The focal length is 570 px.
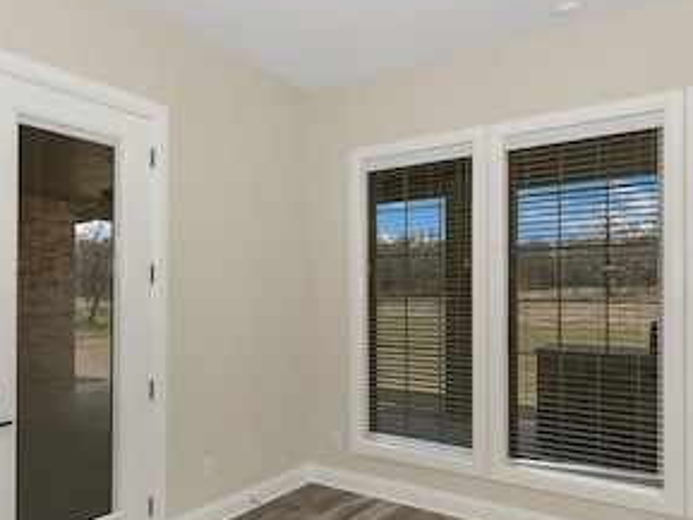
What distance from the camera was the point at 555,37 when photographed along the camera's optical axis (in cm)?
364

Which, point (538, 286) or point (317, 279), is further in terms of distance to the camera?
point (317, 279)

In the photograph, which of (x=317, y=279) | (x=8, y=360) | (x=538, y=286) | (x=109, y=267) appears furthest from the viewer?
(x=317, y=279)

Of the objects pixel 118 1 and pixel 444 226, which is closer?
pixel 118 1

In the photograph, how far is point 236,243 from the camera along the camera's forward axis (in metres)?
3.89

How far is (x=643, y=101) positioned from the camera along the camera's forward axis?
3.31 meters

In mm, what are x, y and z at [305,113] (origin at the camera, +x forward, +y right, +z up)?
(4680, -327, 1103)

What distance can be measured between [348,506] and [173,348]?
1.66 meters

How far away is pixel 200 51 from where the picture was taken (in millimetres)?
3744

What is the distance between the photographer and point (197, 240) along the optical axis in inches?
142

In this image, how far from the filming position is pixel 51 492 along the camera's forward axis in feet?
8.81

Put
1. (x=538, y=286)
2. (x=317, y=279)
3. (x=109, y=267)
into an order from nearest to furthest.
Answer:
(x=109, y=267) → (x=538, y=286) → (x=317, y=279)

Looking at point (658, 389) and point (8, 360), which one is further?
point (658, 389)

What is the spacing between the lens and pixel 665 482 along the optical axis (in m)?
3.03

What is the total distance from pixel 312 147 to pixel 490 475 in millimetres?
2790

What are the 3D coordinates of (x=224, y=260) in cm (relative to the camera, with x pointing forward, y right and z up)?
(379, -81, -3)

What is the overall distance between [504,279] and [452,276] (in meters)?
0.40

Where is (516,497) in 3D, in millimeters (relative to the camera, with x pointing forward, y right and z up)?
(3488, 1079, -1528)

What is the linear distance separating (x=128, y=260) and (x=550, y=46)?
2781 mm

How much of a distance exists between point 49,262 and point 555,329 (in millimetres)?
2897

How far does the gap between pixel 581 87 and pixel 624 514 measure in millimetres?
2476

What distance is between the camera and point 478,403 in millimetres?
3699

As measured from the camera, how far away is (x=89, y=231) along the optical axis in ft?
9.90
